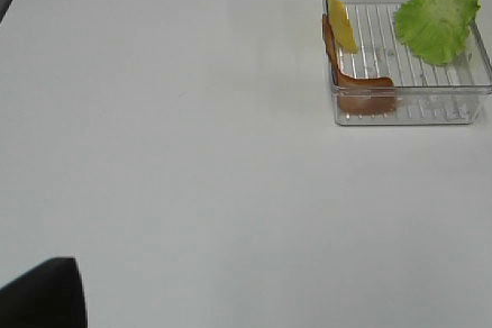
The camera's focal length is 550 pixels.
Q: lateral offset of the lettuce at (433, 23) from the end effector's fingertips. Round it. right: 13 centimeters
